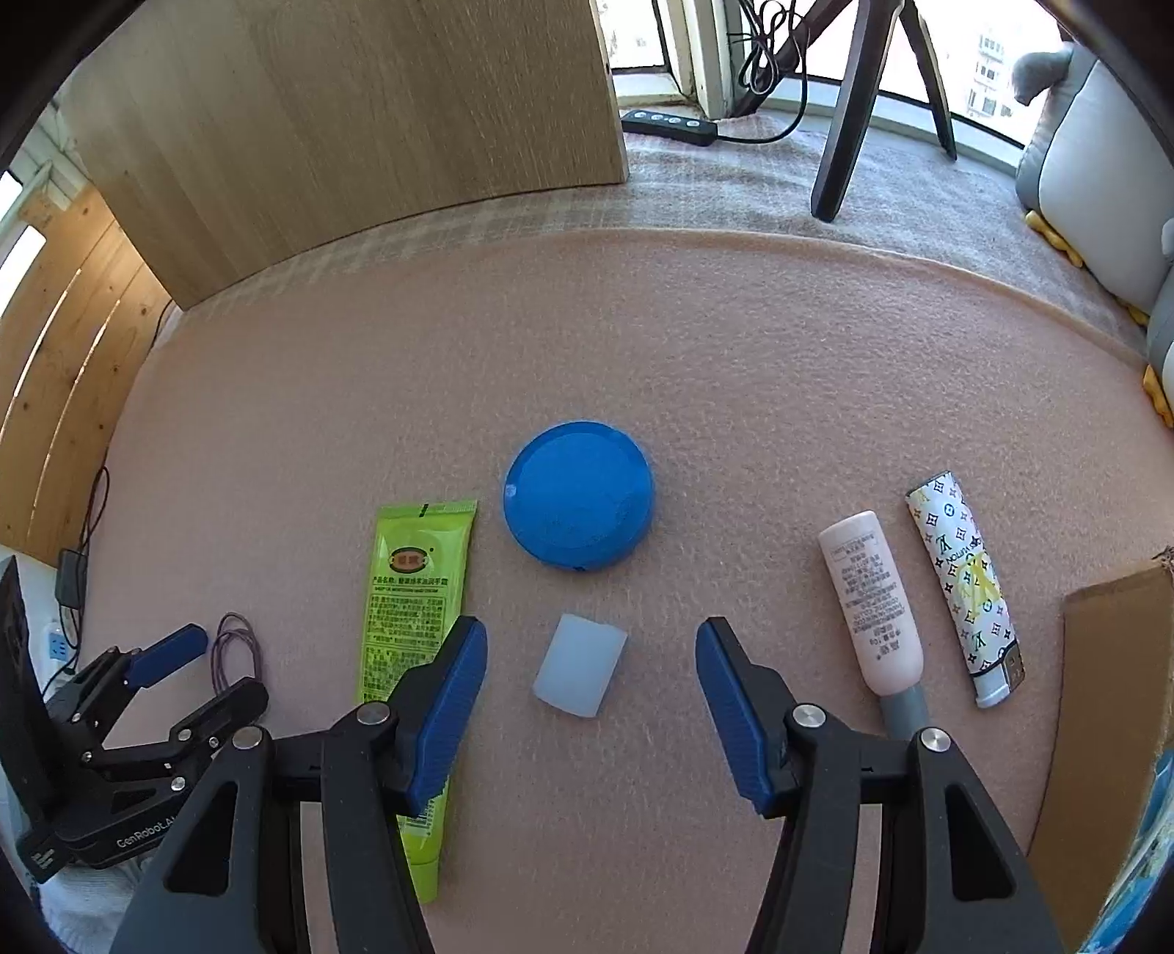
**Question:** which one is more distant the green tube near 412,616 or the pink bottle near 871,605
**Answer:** green tube

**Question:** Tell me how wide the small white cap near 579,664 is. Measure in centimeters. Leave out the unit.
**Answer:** 2.2

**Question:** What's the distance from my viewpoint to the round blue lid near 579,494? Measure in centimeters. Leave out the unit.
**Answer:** 14.5

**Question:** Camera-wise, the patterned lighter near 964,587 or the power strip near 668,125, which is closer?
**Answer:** patterned lighter

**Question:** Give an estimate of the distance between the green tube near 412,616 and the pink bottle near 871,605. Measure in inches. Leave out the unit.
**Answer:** 5.9

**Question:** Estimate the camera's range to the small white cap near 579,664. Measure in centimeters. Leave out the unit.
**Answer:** 13.0

